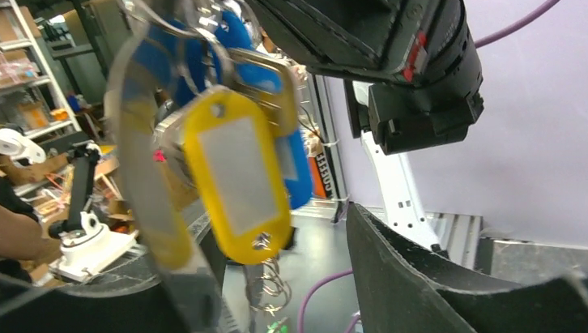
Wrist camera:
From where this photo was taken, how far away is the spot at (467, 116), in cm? about 25.8 cm
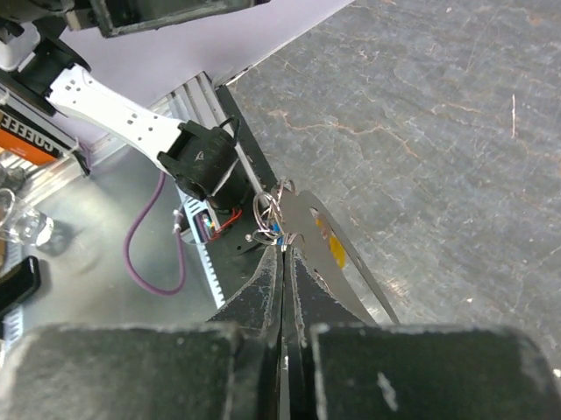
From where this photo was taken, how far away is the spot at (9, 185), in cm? about 80.7 cm
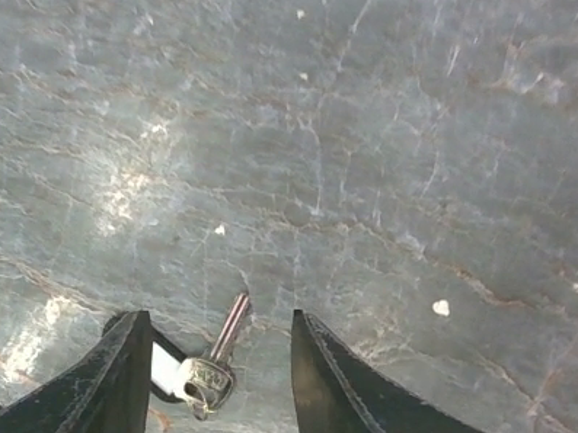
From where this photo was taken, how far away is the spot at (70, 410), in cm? about 8.6 cm
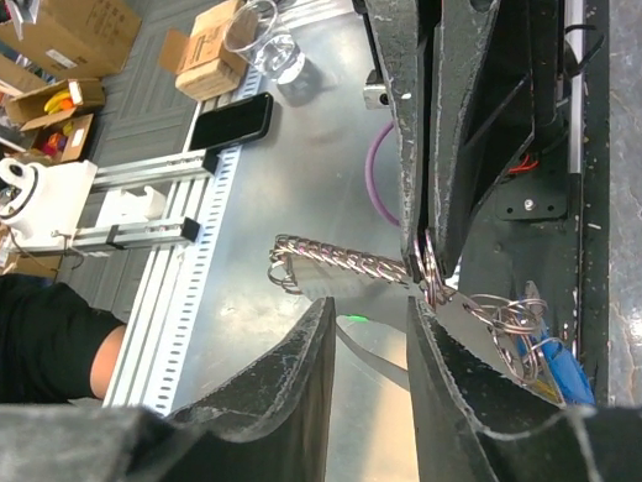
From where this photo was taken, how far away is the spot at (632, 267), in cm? about 44.5 cm
